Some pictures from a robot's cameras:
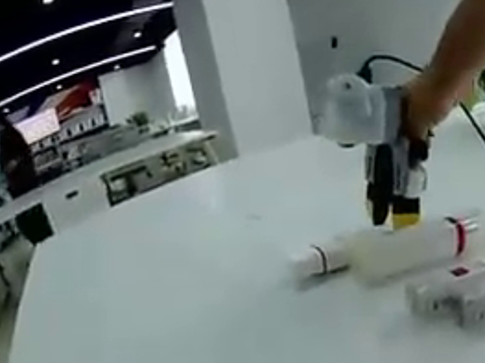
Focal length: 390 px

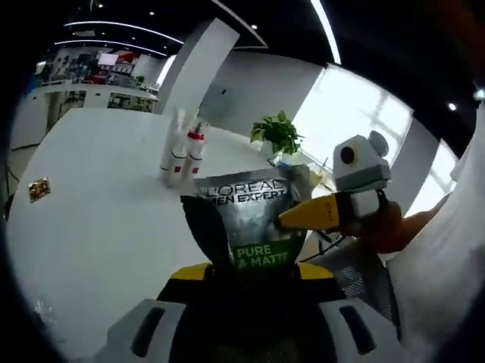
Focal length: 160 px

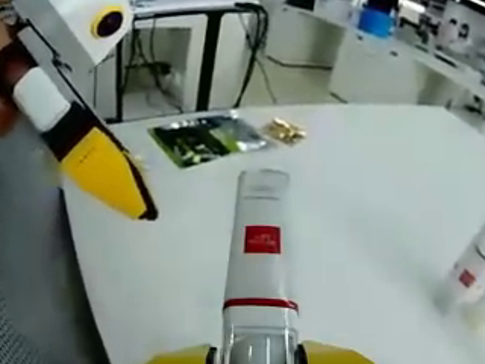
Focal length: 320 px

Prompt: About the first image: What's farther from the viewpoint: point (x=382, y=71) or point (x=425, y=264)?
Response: point (x=382, y=71)

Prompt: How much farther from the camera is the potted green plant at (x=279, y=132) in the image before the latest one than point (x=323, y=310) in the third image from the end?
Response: 0.75 m

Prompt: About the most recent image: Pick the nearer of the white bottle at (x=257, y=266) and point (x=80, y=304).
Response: the white bottle at (x=257, y=266)

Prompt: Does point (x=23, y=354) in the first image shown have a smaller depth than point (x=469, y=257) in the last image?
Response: no

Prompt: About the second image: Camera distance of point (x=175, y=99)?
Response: 2.10 m

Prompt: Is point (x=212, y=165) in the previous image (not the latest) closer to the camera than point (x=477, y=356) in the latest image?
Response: no

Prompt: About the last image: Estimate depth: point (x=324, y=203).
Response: 0.38 m

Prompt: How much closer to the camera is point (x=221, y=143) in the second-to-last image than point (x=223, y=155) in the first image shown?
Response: 2.21 m

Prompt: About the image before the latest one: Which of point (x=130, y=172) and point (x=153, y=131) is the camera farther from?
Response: point (x=153, y=131)

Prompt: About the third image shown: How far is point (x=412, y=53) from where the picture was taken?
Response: 2.52 m

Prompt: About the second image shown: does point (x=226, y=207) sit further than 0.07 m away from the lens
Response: yes

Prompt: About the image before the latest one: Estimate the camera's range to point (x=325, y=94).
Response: 2.06 m

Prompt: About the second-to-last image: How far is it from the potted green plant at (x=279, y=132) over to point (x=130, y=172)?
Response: 1.01 m

